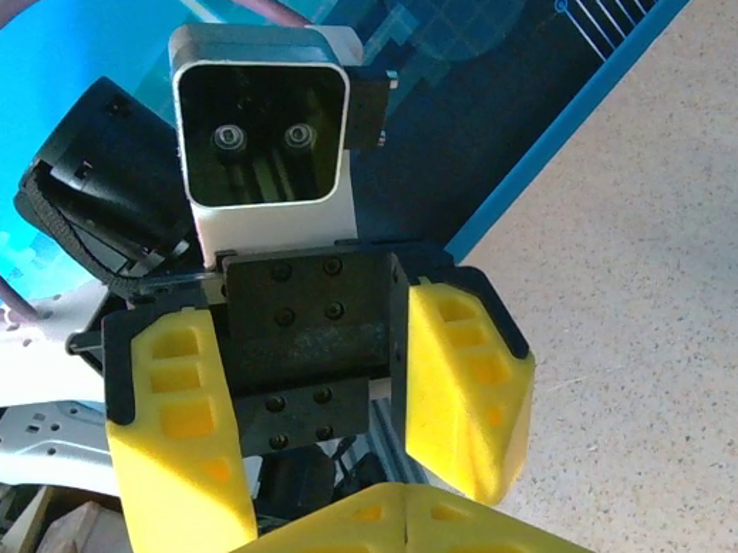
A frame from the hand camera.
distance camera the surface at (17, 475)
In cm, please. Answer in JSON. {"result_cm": 41.0}
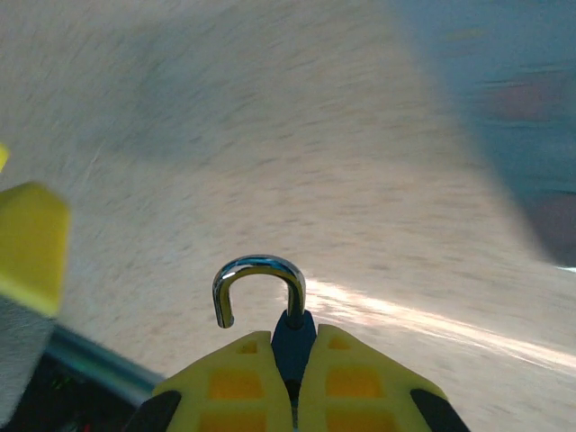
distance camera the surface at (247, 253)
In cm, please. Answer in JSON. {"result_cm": 22.9}
